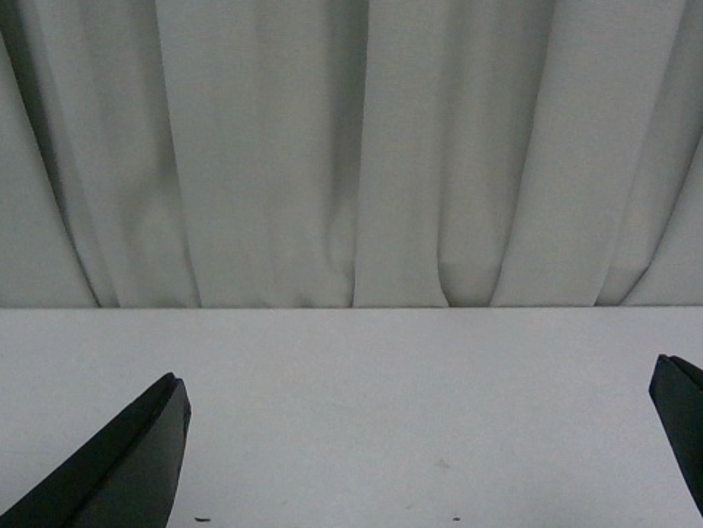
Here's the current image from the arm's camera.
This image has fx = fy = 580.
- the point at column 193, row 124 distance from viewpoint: 41 cm
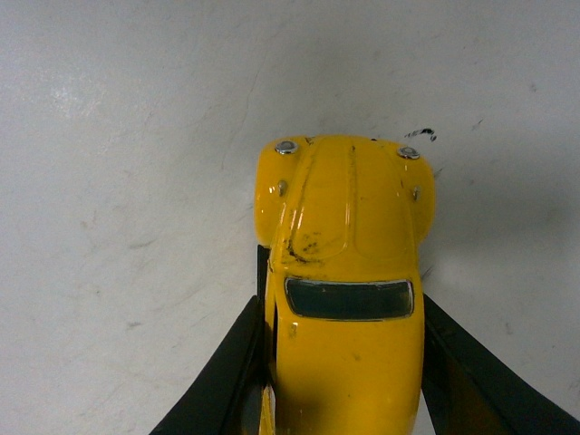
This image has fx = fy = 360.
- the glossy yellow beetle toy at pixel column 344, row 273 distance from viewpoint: 8 cm
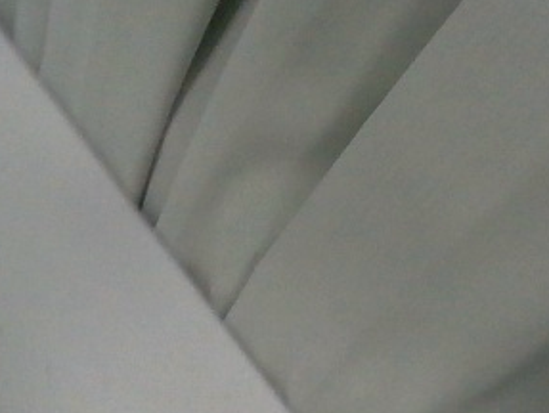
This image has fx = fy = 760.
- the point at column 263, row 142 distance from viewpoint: 39 cm
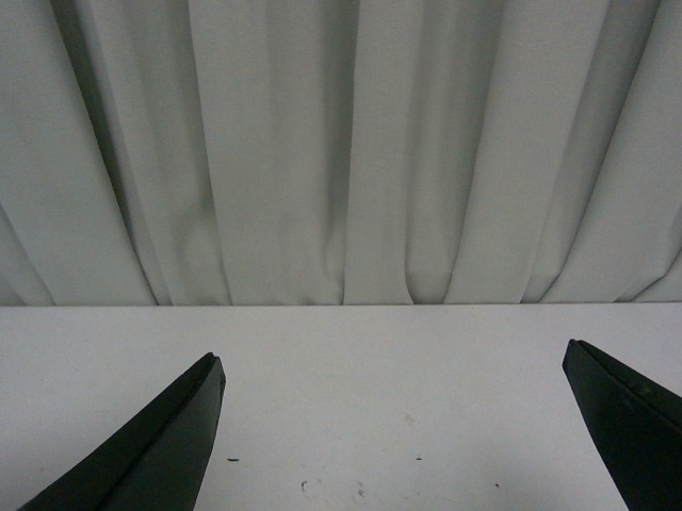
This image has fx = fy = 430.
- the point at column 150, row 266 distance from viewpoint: 52 cm
